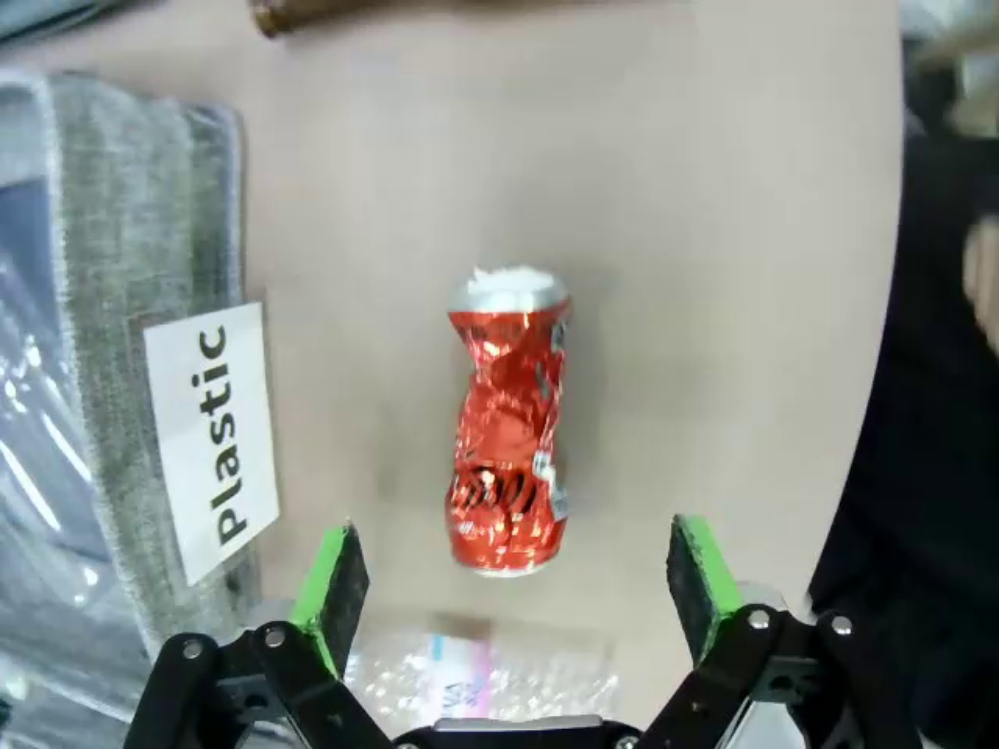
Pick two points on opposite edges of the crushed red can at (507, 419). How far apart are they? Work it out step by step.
True size: about 12.7 cm
Opposite edges: (506, 576), (508, 269)
Size in pixels = sqrt((508 - 506)^2 + (576 - 269)^2) = 307 px
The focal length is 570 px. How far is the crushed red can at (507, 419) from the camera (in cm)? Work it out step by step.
Depth = focal length * true size / size in pixels = 570 * 12.7 / 307 = 23.6 cm
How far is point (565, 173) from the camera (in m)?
0.237
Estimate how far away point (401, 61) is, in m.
0.219
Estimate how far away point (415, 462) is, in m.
0.271
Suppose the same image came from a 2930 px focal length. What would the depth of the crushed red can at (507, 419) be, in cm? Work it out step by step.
Depth = focal length * true size / size in pixels = 2930 * 12.7 / 307 = 121.2 cm
